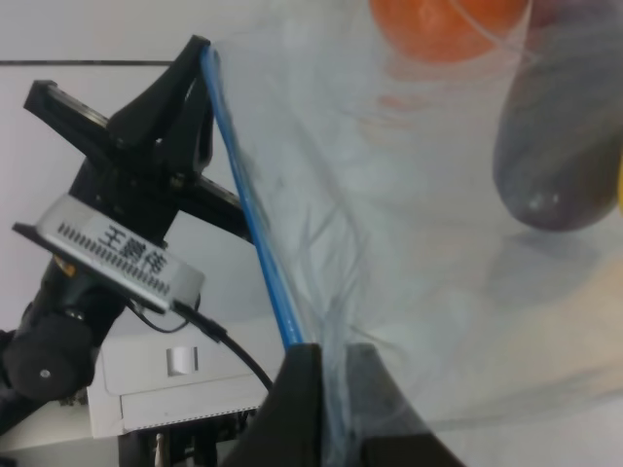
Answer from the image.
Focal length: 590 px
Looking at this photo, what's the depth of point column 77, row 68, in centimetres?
About 53.2 cm.

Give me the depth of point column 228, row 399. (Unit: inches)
About 28.2 in.

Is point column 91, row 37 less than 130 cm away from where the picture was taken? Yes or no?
Yes.

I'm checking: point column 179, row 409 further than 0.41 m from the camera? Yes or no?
Yes.

